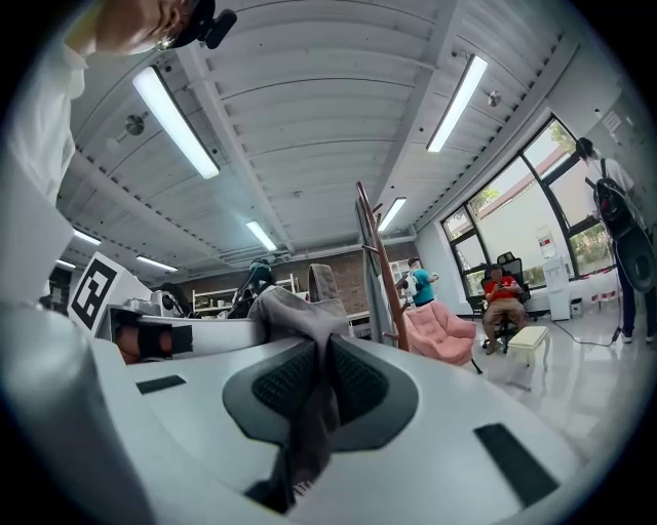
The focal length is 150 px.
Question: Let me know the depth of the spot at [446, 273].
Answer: 135.8 inches

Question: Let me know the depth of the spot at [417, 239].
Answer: 172.0 inches

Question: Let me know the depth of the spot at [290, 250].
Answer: 157.8 inches

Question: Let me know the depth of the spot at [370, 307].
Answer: 27.9 inches

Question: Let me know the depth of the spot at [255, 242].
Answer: 142.5 inches

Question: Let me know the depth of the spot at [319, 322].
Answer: 4.2 inches

